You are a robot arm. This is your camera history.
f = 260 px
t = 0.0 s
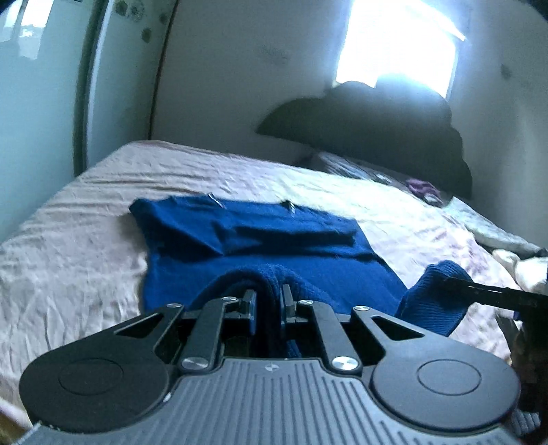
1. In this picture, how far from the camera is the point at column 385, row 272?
~0.44 m
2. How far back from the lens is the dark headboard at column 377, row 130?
~1.67 m
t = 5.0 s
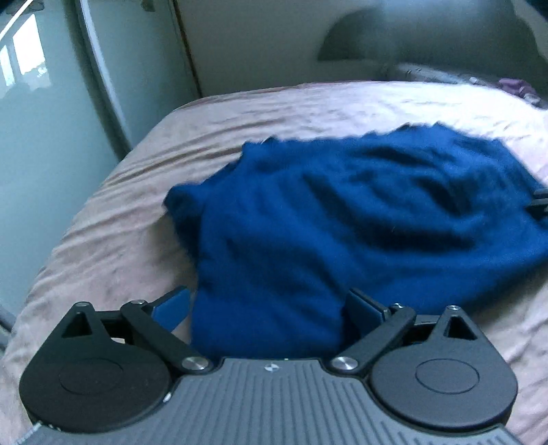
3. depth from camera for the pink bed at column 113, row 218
~0.27 m
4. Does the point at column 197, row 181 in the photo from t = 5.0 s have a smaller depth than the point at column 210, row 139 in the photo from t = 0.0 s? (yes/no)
Yes
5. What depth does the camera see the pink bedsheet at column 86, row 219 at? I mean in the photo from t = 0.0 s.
~0.35 m
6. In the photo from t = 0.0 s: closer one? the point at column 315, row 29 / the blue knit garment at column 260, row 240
The blue knit garment at column 260, row 240
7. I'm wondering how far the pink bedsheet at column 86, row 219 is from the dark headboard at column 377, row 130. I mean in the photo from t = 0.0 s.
~1.86 m
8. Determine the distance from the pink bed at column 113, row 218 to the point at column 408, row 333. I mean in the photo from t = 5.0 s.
~0.32 m
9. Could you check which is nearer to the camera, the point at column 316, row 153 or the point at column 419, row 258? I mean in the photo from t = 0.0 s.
The point at column 419, row 258
